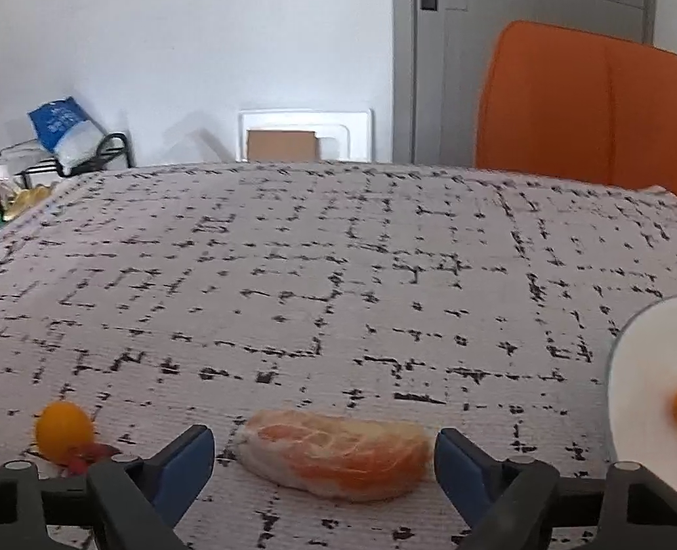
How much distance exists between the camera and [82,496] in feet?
0.248

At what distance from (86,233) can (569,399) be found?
344 millimetres

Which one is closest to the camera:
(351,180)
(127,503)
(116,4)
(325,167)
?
(127,503)

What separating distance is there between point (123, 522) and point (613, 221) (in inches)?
14.62

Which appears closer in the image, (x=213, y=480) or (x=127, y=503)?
(x=127, y=503)

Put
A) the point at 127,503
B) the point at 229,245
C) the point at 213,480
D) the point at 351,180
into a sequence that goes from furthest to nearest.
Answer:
1. the point at 351,180
2. the point at 229,245
3. the point at 213,480
4. the point at 127,503

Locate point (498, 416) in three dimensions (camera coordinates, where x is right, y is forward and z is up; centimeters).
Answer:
(6.5, 18.3, -5.5)

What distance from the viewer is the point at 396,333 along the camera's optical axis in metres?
0.227

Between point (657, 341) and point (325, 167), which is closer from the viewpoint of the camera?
point (657, 341)

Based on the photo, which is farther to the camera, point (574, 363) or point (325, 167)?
point (325, 167)

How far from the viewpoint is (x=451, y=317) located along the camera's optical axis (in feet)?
0.779

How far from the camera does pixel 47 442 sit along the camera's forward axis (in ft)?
0.499

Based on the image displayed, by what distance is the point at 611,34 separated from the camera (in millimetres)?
1291

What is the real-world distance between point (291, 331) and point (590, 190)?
32.1 centimetres

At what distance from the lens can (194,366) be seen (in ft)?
0.686

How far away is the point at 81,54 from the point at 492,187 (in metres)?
1.832

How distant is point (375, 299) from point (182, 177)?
10.86 inches

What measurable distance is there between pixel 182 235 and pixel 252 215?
54 millimetres

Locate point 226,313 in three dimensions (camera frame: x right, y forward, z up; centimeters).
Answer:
(-5.6, 24.1, -1.9)

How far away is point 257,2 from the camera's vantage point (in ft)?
4.738

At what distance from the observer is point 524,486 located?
80 mm

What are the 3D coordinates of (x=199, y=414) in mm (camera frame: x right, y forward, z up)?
(-56, 187, -56)

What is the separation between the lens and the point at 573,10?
4.212 ft
